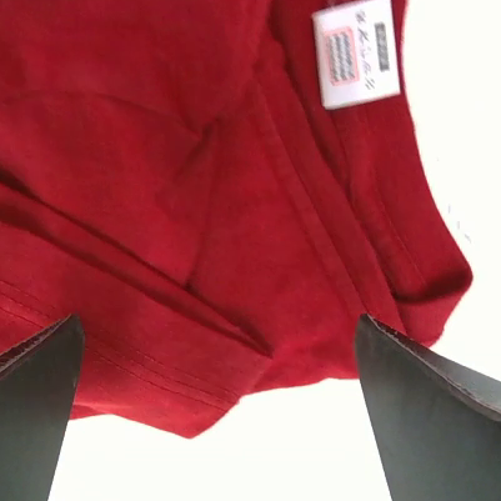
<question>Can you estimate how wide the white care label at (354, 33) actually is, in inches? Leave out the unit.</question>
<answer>0.8</answer>
